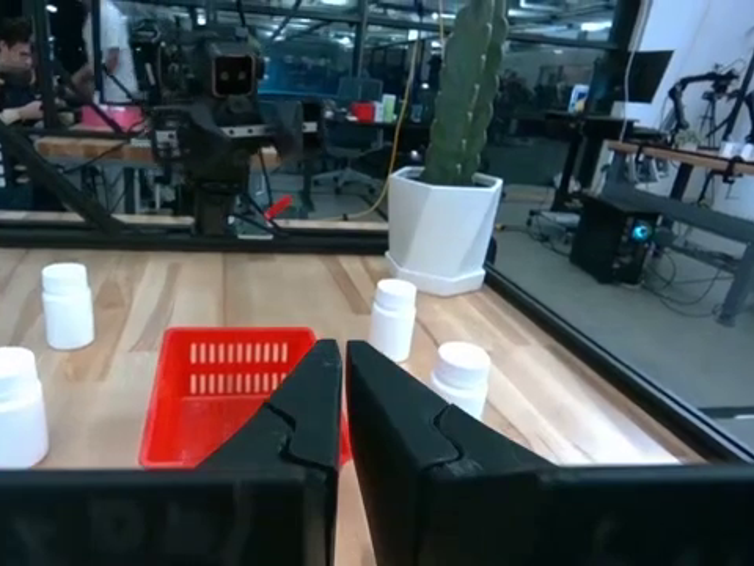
> Which way would a fan aimed from the bottle seen at x=393, y=308 at the cap seen at x=2, y=374 push the air, left or right as seen by the camera? Format: JSON
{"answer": "left"}
> Is the pixel column number of the cap seen at x=2, y=374 lower than that of the image's centre column? Format: JSON
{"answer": "yes"}
> To look directly at the basket seen at x=225, y=367, should a person sharing the camera's viewpoint turn left or right? Format: JSON
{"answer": "left"}
> Which side edge, left or right, would the basket seen at x=225, y=367 leave the frame through if it took the shortest horizontal path out? Format: JSON
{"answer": "left"}
